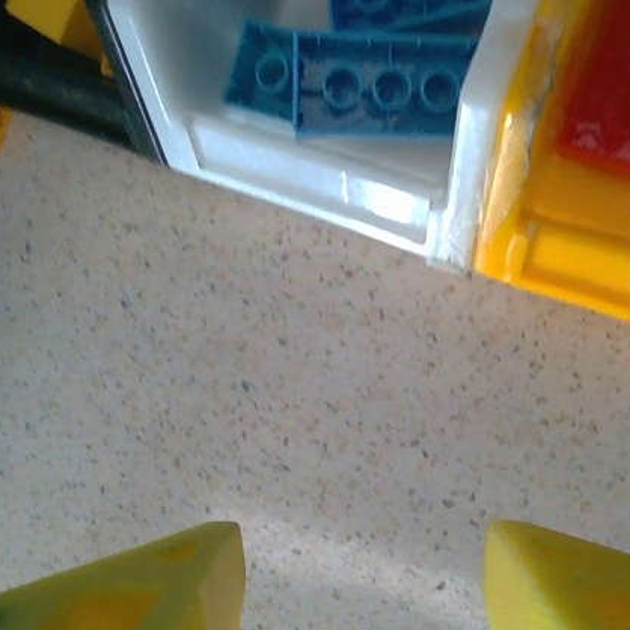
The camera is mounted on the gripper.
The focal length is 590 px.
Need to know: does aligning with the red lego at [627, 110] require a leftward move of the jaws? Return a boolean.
False
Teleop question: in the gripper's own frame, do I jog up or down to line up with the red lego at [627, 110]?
up
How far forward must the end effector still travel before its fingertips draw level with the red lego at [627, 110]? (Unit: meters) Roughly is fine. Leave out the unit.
0.12
